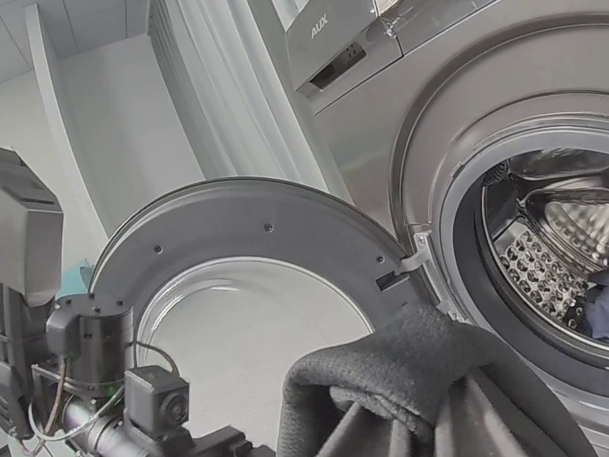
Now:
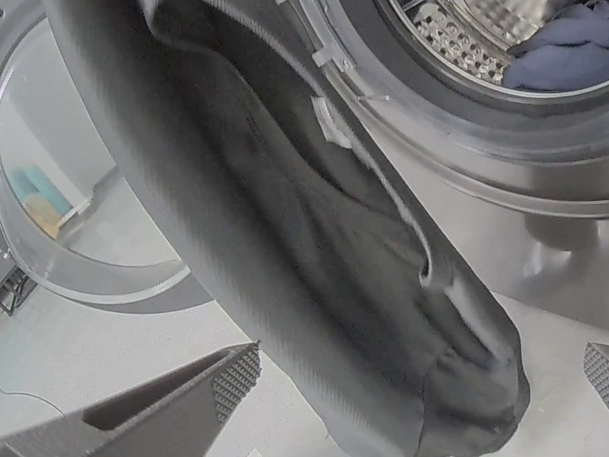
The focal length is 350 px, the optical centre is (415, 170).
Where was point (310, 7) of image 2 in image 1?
[433, 272]
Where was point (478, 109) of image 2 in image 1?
[569, 363]
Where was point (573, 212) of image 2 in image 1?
out of view
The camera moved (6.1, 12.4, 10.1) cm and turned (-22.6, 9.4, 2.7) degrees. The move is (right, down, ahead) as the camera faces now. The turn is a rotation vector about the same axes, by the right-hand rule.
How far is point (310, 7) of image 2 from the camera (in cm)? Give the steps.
Same point in image 1: (433, 272)
Lens distortion: too large to triangulate
Depth by eye ~ 33.8 cm
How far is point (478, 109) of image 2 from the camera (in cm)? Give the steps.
Same point in image 1: (569, 363)
Lens distortion: too large to triangulate
Depth by eye ~ 35.2 cm
